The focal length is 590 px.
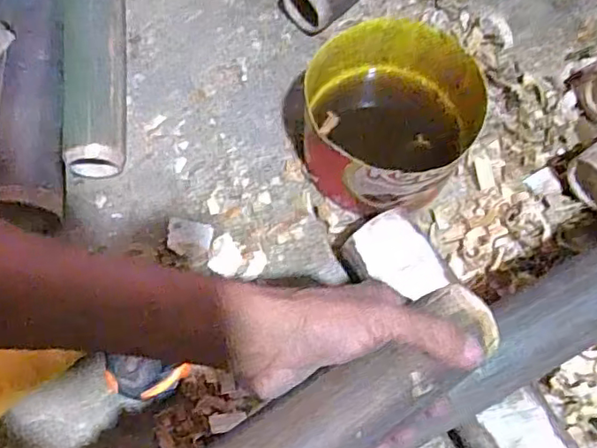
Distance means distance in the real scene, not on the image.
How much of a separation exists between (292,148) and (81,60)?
21.5cm

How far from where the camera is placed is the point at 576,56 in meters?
0.58

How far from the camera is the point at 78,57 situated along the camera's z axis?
551mm

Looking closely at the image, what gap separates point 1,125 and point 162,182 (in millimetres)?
155

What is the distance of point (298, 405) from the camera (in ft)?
0.95

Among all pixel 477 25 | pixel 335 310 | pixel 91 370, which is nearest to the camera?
pixel 335 310

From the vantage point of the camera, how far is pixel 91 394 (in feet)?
1.62

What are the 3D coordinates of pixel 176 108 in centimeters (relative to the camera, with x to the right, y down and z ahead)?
(-12.5, -11.8, 59.9)

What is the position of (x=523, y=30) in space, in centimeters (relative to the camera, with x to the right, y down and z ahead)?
(23.5, -20.3, 61.3)

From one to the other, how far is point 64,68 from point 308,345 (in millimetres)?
402

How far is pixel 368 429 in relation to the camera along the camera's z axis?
288 mm

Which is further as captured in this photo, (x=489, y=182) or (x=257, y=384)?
(x=489, y=182)

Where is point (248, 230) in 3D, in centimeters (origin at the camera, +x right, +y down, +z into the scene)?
(-4.7, 0.6, 54.7)

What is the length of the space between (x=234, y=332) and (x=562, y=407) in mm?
308

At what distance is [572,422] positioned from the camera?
0.45 metres

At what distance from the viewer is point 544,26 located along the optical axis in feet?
2.02

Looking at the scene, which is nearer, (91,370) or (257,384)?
(257,384)

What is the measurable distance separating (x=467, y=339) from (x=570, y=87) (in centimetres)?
37.2

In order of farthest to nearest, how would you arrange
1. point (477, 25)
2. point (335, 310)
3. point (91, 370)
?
point (477, 25) > point (91, 370) > point (335, 310)

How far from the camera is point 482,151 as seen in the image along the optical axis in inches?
21.99

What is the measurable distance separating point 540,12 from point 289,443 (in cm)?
54.1

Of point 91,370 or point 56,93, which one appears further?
point 56,93

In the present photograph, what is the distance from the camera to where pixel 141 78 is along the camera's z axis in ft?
2.04
